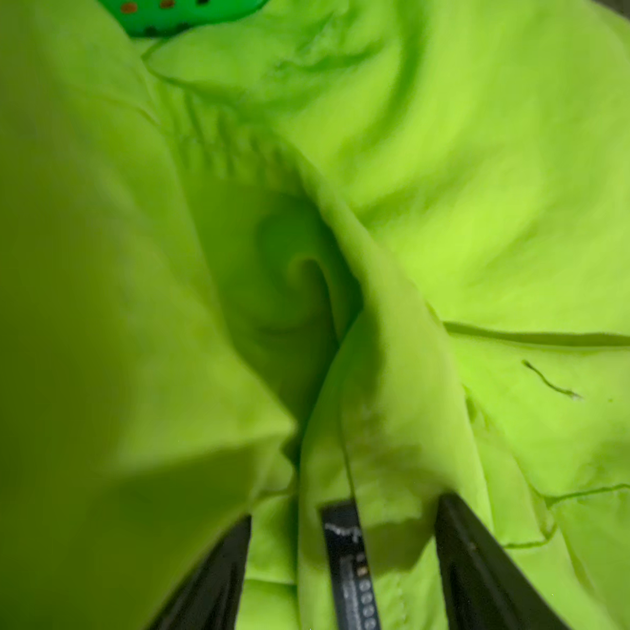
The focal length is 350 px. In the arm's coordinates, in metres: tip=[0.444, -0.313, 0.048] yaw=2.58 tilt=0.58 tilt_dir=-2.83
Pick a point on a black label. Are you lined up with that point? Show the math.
Black label: pixel (344, 562)
Spot straight below the gripper: (346, 513)
Gap right in the image ≈ -0.002 m
Gap up in the image ≈ -0.010 m
Image right, in the arm's axes = (cos(yaw), sin(yaw)) = (cos(2.58), sin(2.58)) = (-0.846, 0.533)
Image up, in the arm's axes = (-sin(yaw), cos(yaw)) = (-0.533, -0.846)
Move = gap right × image right + gap up × image up = -0.002 × (-0.846, 0.533) + (-0.010) × (-0.533, -0.846) = (0.007, 0.007) m
New position = tip + move = (0.444, -0.313) + (0.007, 0.007) = (0.451, -0.306) m
Distance to move = √(0.007² + 0.007²) = 0.010 m
Lined up (within 0.02 m)? 0.010 < 0.02, so yes
